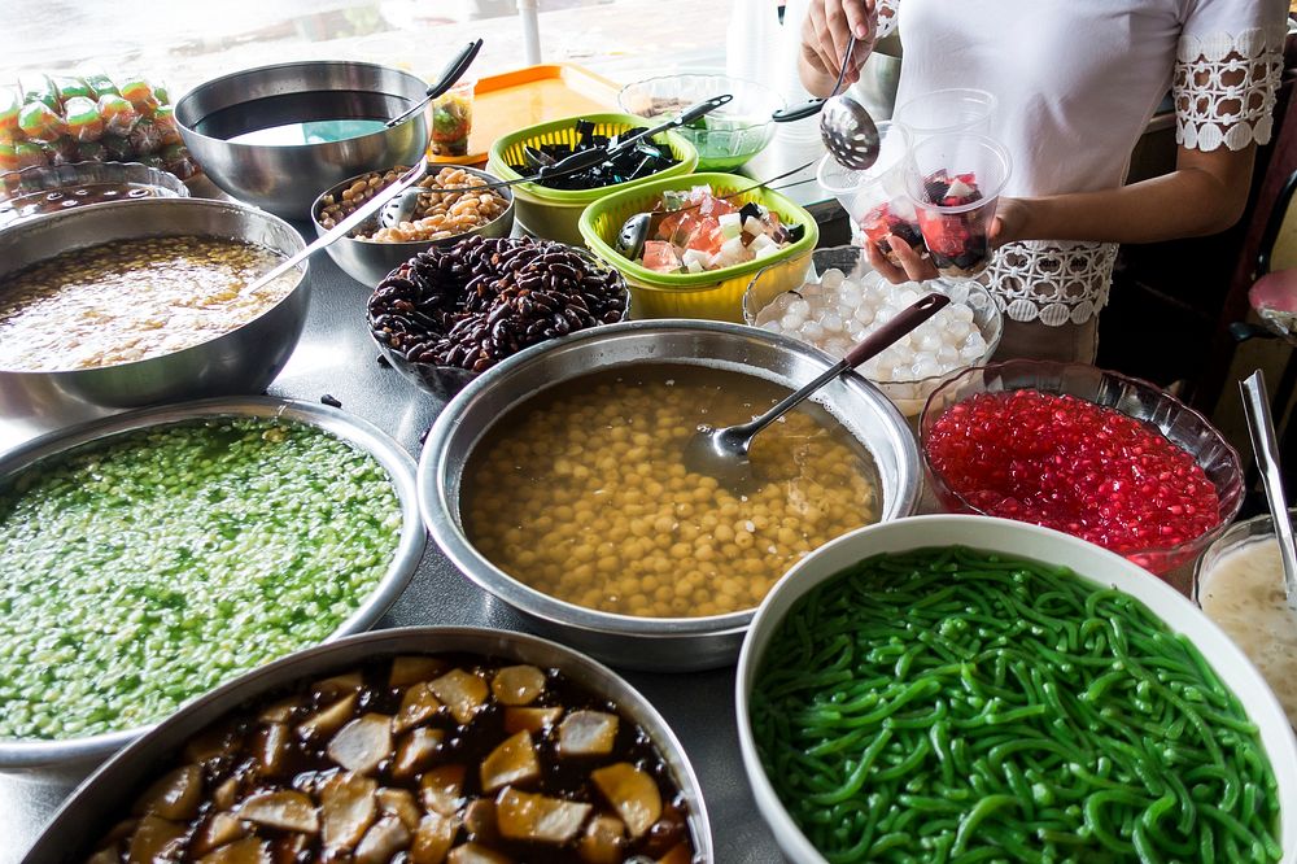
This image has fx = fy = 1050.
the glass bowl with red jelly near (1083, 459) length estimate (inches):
9.6
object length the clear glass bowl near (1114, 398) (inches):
9.7
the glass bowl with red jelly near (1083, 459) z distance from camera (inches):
30.0
